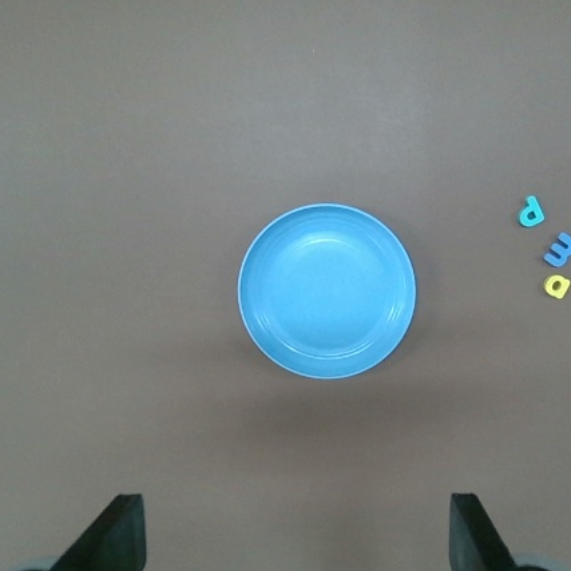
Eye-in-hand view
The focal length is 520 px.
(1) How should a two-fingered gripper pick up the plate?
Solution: Grip it by the rim, with one finger above and one below the edge if possible.
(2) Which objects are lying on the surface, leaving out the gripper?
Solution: a blue plate and three colourful letters
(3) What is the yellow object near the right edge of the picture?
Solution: a small letter-shaped piece
(4) Report the depth value at the blue plate near (326, 292).
Solution: Roughly 23.6 in from the viewpoint.
(5) Tell me how wide the blue plate near (326, 292) is.
Solution: I'd estimate 7.9 in.
